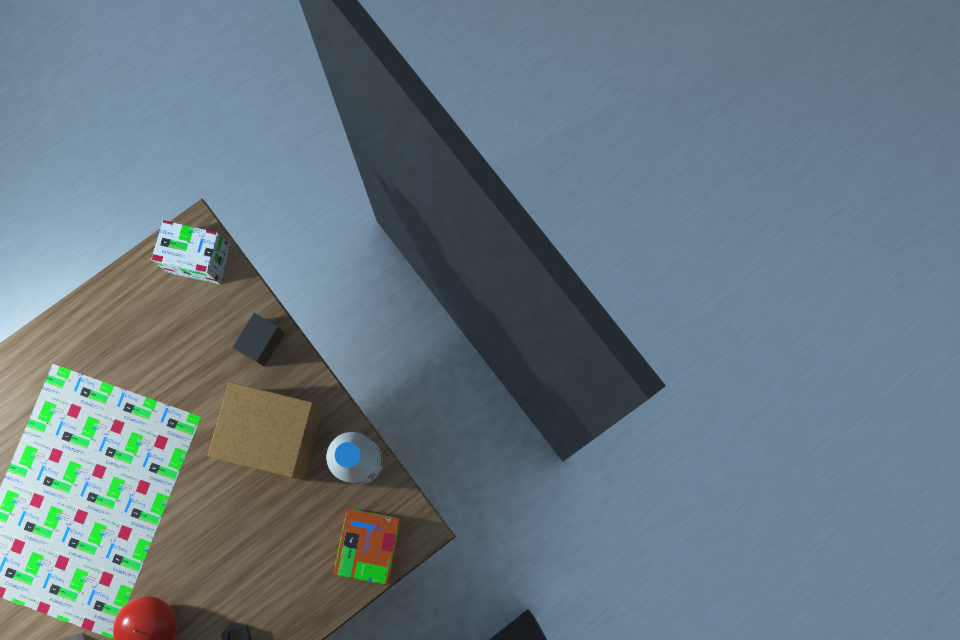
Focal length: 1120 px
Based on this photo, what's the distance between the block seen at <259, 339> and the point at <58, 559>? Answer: About 0.38m.
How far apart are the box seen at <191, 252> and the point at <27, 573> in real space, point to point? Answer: About 0.46m.
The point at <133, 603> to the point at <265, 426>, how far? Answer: About 0.27m.
